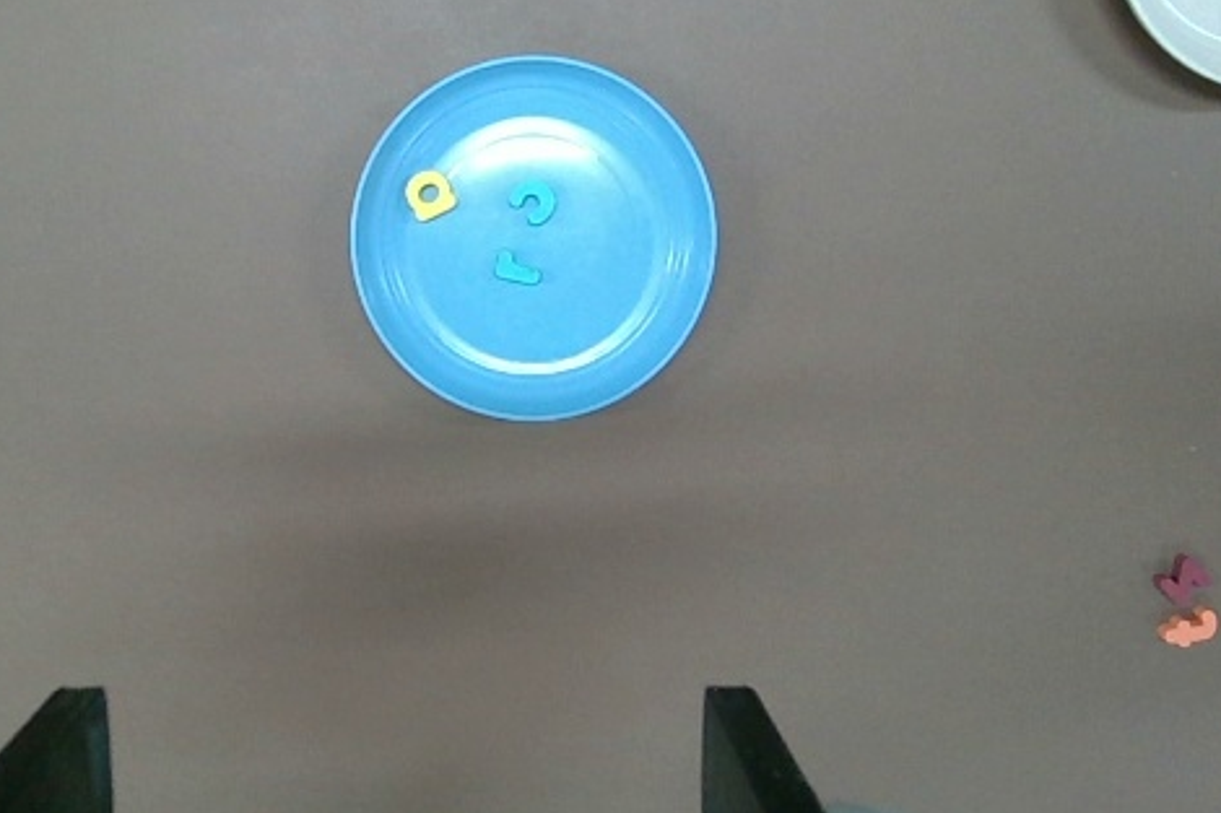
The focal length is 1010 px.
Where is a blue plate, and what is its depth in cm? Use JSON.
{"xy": [609, 344], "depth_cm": 56.7}
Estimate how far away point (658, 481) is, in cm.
58.4
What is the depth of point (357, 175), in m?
0.565
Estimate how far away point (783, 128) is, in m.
0.558
